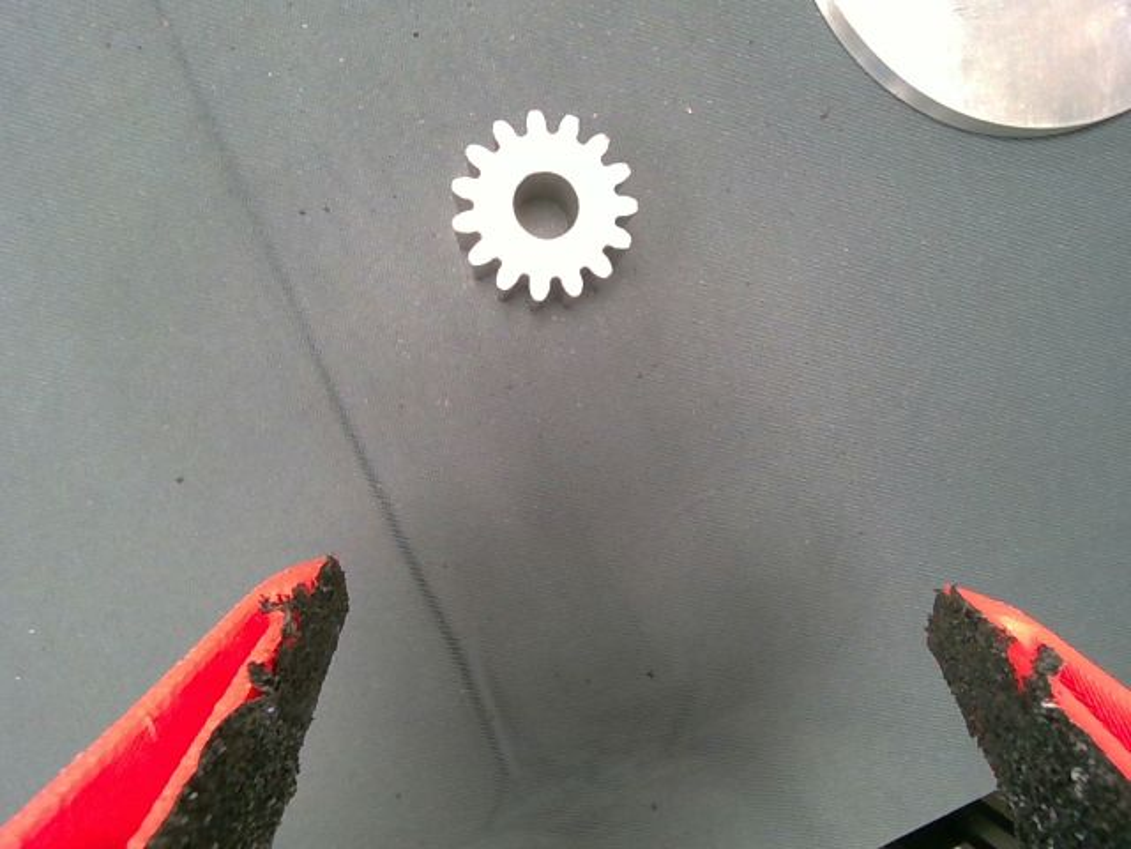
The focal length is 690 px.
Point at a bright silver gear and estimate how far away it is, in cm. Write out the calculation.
Pixel: (543, 158)
Edges: (495, 137), (590, 272)
Apparent size = √((590 − 495)² + (272 − 137)²) = 165 px
True size ≈ 3.6 cm
Depth = focal length × true size ÷ apparent size = 690 × 3.6 ÷ 165 = 15.1 cm
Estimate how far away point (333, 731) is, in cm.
18.0
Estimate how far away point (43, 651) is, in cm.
17.0
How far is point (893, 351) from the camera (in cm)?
19.0
